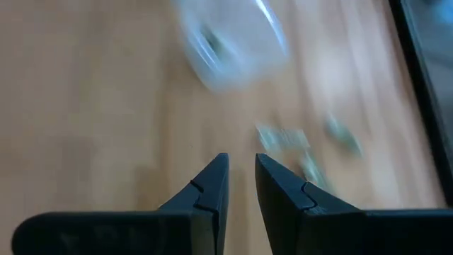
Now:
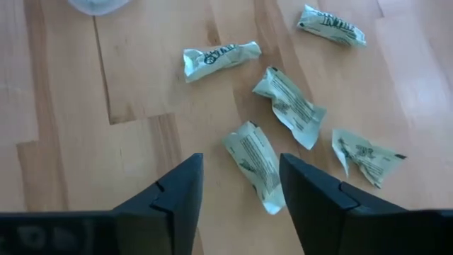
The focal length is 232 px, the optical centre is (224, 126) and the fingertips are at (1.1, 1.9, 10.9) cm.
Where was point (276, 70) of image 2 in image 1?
[310, 153]
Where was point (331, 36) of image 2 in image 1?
[343, 141]
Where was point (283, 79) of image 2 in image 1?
[315, 161]
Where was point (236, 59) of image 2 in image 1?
[292, 139]
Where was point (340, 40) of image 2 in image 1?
[347, 145]
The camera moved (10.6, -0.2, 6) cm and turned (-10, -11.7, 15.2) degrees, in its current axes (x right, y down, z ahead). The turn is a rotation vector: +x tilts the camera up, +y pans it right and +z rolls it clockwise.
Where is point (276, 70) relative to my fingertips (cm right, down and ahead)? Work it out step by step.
Match in image 1: (310, 153)
Lens distortion: small
Without the rotation = (310, 153) rotated by (10, 11.7, -15.2) degrees = (368, 81)
Parallax in x = 368 - 276 = 92 px
Pixels from centre = 368 - 224 = 144 px
Depth = (focal length * move right - pixels from centre * move ahead) / parallax = (232 * 10.6 - 144 * 6) / 92 = (2459.2 - 864) / 92 = 1595.2 / 92 = 17.3 cm
Right of the camera = (x - centre x) * depth / focal length = (276 - 224) * 17.3 / 232 = 3.9 cm
Down from the camera = (y - centre y) * depth / focal length = (70 - 126) * 17.3 / 232 = -4.2 cm
From the fingertips = (right, down, depth) - fingertips = (3.9, -4.2, 17.3) - (1.1, 1.9, 10.9) = (2.8, -6.1, 6.4) cm
Between the fingers? no
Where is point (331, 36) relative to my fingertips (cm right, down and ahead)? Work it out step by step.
Match in image 1: (343, 141)
Lens distortion: small
Without the rotation = (343, 141) rotated by (10, 11.7, -15.2) degrees = (407, 56)
Parallax in x = 407 - 331 = 76 px
Pixels from centre = 407 - 224 = 183 px
Depth = (focal length * move right - pixels from centre * move ahead) / parallax = (232 * 10.6 - 183 * 6) / 76 = (2459.2 - 1098) / 76 = 1361.2 / 76 = 17.9 cm
Right of the camera ≈ 8.4 cm
Down from the camera ≈ -7.1 cm
From the fingertips = (right, down, depth) - fingertips = (8.4, -7.1, 17.9) - (1.1, 1.9, 10.9) = (7.3, -9.0, 7.0) cm
Between the fingers? no
